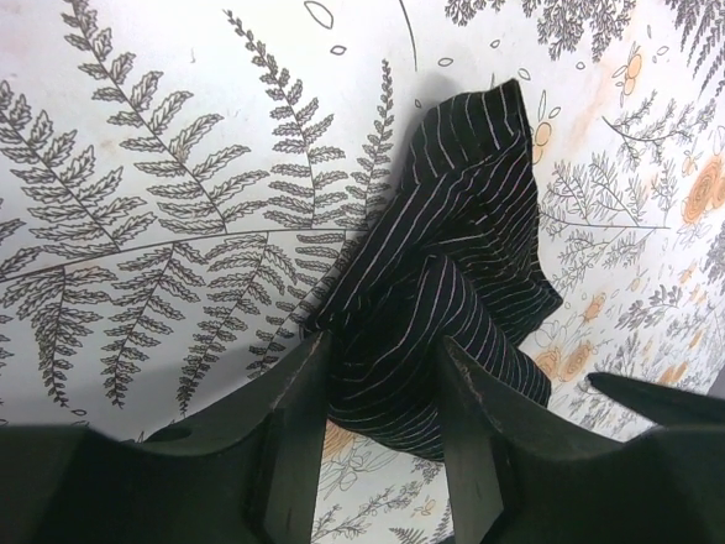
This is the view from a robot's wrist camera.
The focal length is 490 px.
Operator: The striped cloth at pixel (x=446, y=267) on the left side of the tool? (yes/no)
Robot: no
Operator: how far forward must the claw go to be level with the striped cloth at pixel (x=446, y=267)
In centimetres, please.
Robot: around 1.7 cm
